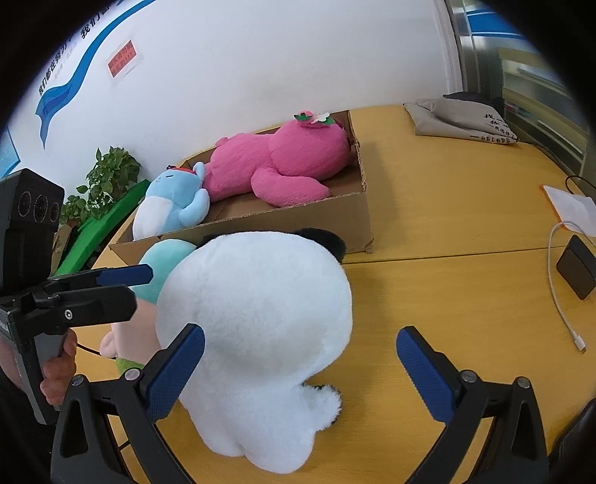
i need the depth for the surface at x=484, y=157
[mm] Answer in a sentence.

Along the camera's viewing axis, the surface at x=484, y=157 is 334 mm out.

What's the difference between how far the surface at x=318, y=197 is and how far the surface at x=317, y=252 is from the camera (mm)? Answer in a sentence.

Along the optical axis, the surface at x=318, y=197 lies beyond the surface at x=317, y=252 by 160 mm.

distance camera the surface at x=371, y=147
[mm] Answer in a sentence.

The z-distance from the camera to the surface at x=371, y=147 is 458 mm.

